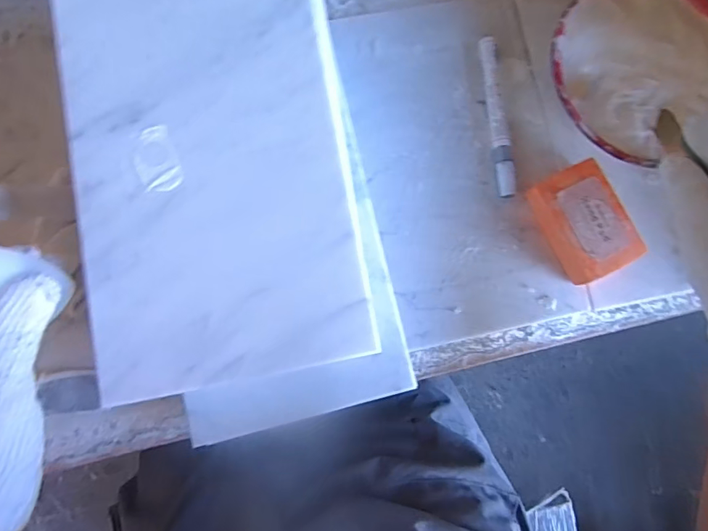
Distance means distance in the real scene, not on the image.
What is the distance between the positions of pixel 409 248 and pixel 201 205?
188mm

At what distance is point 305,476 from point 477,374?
33.63 inches

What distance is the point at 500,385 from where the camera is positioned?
3.939ft

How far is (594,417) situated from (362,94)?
1.06 m

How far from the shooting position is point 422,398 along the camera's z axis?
0.51 metres

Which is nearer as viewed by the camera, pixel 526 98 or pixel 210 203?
pixel 210 203

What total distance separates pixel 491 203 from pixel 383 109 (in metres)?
0.13

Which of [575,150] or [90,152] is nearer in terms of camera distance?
[90,152]

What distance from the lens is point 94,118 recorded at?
27.7cm

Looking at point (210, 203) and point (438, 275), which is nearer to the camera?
point (210, 203)

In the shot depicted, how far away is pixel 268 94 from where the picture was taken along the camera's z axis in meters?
0.28

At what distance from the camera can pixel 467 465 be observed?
0.45 metres

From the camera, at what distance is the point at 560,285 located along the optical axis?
1.286ft

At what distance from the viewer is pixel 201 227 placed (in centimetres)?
26.9

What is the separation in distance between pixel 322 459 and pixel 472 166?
30.8 centimetres

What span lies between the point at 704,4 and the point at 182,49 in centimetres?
42.2

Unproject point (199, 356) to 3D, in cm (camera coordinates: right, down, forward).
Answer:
(-8.5, 5.0, 26.2)

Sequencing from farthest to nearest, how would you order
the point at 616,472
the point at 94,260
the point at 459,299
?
the point at 616,472, the point at 459,299, the point at 94,260

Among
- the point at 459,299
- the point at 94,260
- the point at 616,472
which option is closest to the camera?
the point at 94,260

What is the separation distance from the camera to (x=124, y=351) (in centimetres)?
26.3

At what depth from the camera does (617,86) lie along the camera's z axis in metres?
0.37

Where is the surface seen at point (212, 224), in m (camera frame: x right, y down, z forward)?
(-0.079, -0.023, 0.269)

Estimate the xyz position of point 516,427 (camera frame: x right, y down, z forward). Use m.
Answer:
(0.424, 0.420, 1.181)
